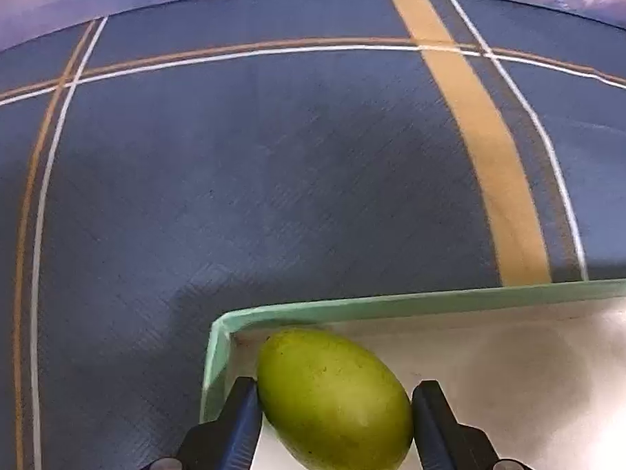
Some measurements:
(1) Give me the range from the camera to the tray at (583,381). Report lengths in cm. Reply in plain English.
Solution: The z-distance from the camera to the tray at (583,381) is 14.8 cm.
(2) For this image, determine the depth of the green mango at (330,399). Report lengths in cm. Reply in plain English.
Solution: Seen from the camera, the green mango at (330,399) lies at a depth of 10.1 cm.
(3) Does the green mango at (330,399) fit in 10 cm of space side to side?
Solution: yes
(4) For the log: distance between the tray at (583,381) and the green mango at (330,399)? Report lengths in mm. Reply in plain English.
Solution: The tray at (583,381) and the green mango at (330,399) sit about 115 mm from each other.
